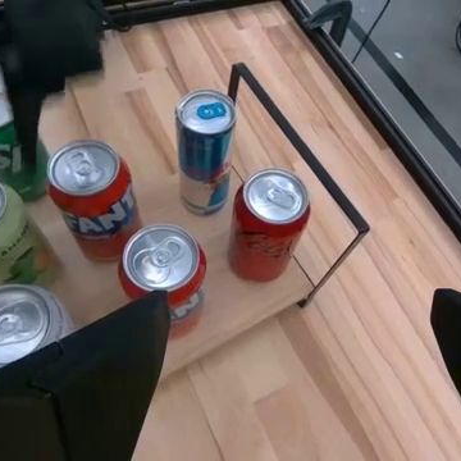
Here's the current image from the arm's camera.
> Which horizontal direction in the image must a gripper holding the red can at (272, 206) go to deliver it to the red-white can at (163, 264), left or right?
Left.
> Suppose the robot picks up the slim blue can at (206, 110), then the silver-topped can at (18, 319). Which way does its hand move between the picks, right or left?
Left.
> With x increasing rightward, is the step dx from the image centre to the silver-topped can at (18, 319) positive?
No.
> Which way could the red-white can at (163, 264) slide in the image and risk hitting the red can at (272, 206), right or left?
Right.
